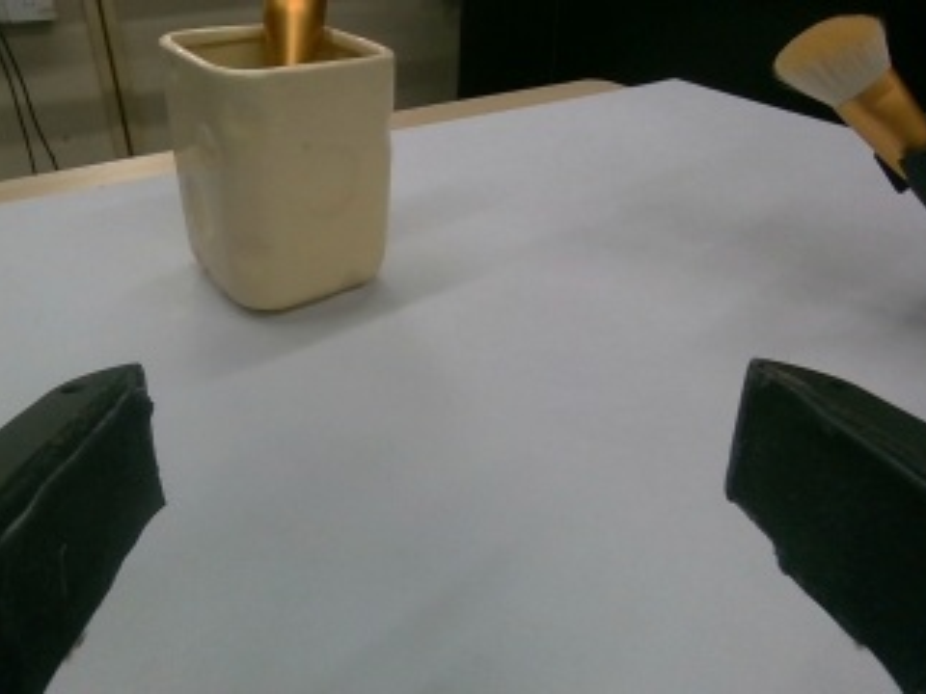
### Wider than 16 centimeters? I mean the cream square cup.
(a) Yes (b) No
(b) No

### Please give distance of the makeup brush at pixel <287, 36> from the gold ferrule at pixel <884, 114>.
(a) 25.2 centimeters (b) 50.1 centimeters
(a) 25.2 centimeters

